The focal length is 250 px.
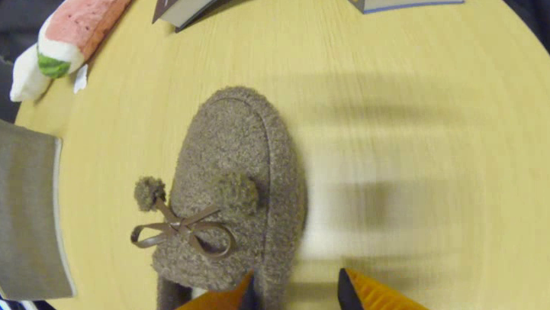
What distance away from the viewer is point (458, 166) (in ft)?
0.498

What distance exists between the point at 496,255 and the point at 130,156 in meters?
0.352

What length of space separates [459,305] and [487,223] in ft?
0.269

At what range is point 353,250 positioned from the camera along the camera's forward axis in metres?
0.153

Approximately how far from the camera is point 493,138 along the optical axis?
14.8cm

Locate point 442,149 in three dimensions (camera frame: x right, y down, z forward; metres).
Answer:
(0.128, -0.007, 0.159)

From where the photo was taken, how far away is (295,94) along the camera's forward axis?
0.199 m

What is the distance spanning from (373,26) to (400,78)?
7.8cm

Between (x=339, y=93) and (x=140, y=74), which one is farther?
(x=140, y=74)

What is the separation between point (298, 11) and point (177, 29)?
159mm

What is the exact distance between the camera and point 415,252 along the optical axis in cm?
14.2

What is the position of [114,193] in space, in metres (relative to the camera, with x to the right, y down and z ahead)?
(-0.167, 0.042, 0.210)

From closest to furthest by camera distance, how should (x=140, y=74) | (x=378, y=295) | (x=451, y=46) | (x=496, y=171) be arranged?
(x=378, y=295)
(x=496, y=171)
(x=451, y=46)
(x=140, y=74)

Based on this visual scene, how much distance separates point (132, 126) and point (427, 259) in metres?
0.304

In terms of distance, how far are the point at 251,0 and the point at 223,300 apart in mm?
344

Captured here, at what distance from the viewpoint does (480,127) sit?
0.154 metres

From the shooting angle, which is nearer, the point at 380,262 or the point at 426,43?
the point at 380,262

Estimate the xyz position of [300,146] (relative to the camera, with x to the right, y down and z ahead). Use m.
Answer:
(0.019, -0.007, 0.184)

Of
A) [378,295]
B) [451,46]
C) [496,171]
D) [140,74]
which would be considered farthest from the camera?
[140,74]

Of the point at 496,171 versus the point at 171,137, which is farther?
the point at 171,137

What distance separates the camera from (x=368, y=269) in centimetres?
14.5

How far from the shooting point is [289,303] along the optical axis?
0.148 m

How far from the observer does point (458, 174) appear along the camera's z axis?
15.0cm
